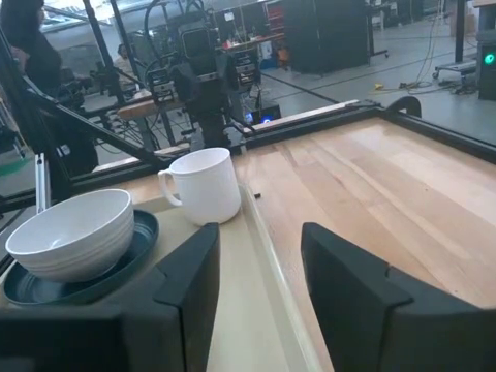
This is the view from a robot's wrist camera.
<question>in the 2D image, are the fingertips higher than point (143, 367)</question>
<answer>yes</answer>
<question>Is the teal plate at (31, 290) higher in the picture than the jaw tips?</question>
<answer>no</answer>
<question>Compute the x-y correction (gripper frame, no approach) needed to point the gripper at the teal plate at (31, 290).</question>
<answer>left: 267 mm; down: 214 mm</answer>
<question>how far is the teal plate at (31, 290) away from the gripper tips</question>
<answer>~421 mm</answer>
